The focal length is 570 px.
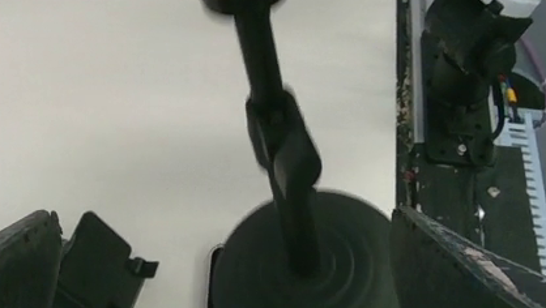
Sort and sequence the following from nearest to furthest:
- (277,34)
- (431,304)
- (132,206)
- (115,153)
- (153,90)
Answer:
(431,304)
(132,206)
(115,153)
(153,90)
(277,34)

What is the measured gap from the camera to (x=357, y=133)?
0.630 metres

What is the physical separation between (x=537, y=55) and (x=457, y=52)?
19.3 cm

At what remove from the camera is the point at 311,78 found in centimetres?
67.5

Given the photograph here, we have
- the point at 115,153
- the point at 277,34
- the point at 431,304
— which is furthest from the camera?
the point at 277,34

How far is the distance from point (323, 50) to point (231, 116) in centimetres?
15.3

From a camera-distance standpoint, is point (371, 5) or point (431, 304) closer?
point (431, 304)

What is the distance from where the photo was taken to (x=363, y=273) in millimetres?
310

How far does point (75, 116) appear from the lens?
2.078 feet

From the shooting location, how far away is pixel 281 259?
321 millimetres

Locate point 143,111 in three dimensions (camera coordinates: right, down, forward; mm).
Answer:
(-150, -49, 639)

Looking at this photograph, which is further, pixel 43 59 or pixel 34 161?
pixel 43 59

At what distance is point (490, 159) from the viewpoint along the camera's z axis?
606 millimetres

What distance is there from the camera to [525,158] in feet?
2.021

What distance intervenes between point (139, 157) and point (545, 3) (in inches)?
22.09

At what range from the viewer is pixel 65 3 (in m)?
0.743

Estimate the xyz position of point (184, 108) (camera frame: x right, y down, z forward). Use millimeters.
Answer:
(-102, -52, 643)

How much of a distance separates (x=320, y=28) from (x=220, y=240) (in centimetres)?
32.3

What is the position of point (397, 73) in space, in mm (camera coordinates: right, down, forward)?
(146, -96, 683)

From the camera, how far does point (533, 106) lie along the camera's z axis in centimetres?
65.5

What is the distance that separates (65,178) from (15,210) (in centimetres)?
6.1

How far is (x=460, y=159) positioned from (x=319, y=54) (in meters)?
0.211

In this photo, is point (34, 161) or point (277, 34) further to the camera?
point (277, 34)
